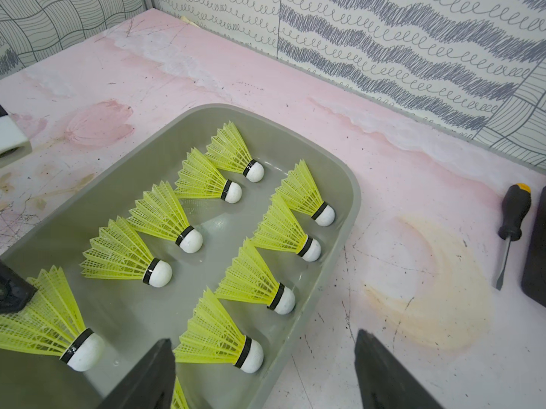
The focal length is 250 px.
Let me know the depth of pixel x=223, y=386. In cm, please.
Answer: ~23 cm.
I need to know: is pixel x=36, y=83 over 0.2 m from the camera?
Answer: Yes.
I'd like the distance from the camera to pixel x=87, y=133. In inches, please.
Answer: ~15 in.
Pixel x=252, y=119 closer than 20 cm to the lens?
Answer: No.
